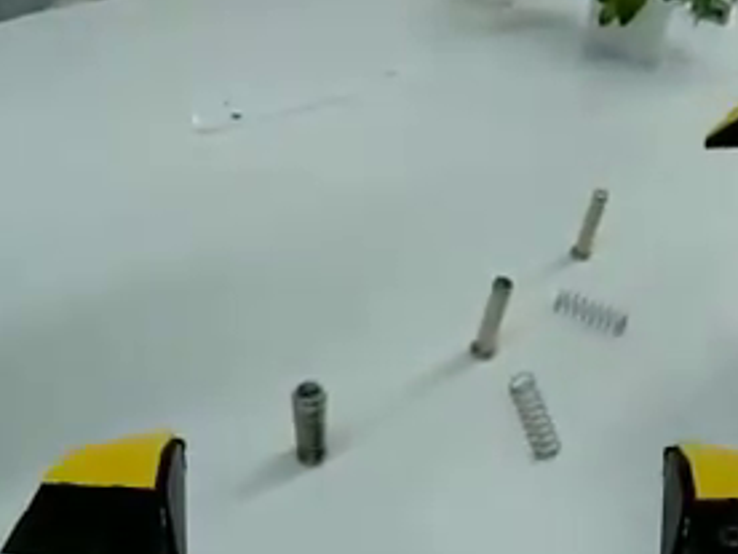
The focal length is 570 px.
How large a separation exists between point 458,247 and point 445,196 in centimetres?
6.7

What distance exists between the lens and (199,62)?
26.23 inches

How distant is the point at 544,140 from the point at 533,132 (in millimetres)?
18

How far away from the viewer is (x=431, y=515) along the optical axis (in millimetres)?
263

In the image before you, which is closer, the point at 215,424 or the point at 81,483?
the point at 81,483

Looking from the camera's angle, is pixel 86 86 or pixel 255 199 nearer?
pixel 255 199

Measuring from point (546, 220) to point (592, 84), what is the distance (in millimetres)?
367

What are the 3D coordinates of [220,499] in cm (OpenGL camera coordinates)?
(-7.5, -11.2, -26.3)

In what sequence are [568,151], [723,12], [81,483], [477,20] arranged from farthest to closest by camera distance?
1. [723,12]
2. [477,20]
3. [568,151]
4. [81,483]

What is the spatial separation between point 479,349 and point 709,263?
0.24 meters

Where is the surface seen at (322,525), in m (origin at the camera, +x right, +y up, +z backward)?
(-0.025, -0.121, -0.257)

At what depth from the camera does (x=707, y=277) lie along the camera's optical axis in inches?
15.98

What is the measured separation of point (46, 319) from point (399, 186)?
30.2 centimetres

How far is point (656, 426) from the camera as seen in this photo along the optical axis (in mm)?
301

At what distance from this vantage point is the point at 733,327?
0.36 metres

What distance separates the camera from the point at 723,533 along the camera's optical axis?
0.07 metres

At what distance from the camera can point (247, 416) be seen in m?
0.30

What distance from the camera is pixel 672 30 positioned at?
1.02 meters

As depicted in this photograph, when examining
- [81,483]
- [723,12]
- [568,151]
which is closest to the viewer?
[81,483]

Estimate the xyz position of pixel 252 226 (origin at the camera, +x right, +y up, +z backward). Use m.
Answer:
(-0.089, 0.037, -0.425)

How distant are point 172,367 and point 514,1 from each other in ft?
3.21

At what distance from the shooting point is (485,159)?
52.6cm

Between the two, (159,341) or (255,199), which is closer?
(159,341)
